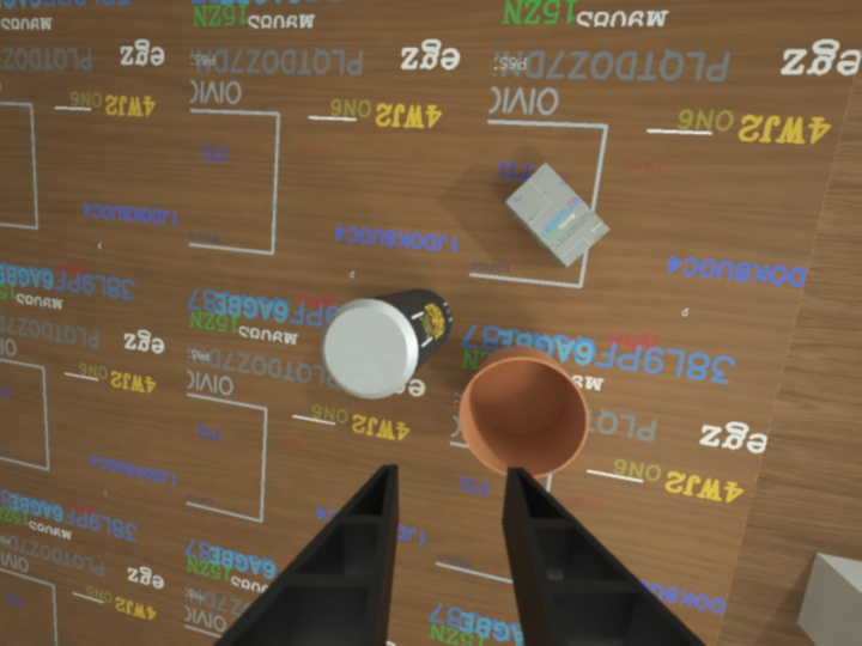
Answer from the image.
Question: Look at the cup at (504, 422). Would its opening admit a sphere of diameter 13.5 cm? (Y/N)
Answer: N

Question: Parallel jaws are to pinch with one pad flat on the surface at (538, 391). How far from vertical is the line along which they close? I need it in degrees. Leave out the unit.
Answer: 0

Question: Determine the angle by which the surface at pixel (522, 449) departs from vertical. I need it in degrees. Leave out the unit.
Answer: 4

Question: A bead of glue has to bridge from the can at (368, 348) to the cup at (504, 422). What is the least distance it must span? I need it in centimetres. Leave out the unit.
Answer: 3.1

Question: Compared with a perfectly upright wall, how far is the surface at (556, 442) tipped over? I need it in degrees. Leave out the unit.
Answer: 4

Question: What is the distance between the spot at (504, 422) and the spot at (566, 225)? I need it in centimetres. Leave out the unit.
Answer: 16.4

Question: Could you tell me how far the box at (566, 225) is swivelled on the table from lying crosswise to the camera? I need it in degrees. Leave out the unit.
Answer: 46

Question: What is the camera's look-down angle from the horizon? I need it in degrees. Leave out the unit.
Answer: 77

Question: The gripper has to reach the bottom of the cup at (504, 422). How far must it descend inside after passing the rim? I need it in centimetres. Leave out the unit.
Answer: 6.3

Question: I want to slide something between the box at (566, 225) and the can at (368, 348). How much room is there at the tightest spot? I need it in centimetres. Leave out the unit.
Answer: 8.4

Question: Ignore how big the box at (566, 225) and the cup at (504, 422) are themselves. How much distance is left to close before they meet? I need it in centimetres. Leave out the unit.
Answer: 6.4

